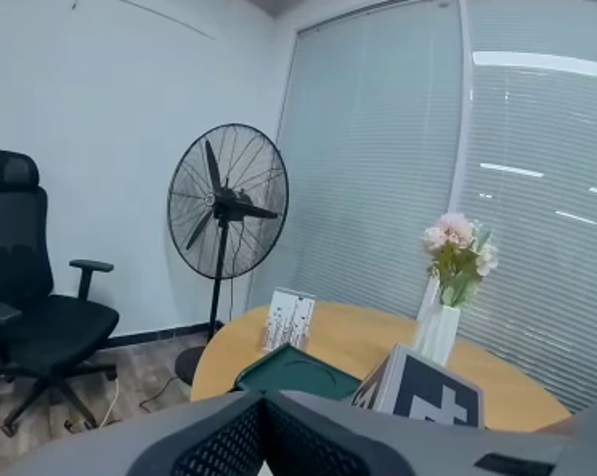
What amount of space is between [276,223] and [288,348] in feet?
2.424

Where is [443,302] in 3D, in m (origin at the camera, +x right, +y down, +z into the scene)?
(0.256, 0.106, 0.388)

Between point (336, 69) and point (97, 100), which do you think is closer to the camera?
point (97, 100)

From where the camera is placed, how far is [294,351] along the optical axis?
399mm

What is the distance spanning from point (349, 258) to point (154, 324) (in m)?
1.476

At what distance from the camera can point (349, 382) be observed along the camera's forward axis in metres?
0.344

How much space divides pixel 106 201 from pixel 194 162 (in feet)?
1.935

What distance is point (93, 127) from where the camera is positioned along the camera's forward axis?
1054 millimetres

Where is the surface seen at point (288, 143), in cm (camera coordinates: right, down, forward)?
(-6.3, -65.2, 163.0)

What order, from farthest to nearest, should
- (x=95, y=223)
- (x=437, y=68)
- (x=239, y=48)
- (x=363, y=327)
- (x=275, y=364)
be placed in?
1. (x=239, y=48)
2. (x=95, y=223)
3. (x=437, y=68)
4. (x=363, y=327)
5. (x=275, y=364)

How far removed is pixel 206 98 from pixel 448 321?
72.34 inches

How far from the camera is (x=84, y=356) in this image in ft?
2.253

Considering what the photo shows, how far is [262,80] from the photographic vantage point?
181.3cm

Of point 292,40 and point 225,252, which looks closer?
point 225,252

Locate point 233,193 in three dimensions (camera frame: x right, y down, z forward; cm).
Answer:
(-34.3, -24.5, 126.3)

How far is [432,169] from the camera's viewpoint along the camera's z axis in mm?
1051

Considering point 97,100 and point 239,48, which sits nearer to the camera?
point 97,100

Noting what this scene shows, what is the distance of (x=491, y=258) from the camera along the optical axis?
381 millimetres

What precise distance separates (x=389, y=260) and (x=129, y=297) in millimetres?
1640

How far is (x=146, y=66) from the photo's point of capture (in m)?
1.185

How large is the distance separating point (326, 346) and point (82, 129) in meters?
1.621

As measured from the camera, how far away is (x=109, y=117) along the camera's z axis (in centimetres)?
110.9

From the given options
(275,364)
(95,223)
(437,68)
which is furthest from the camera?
(95,223)
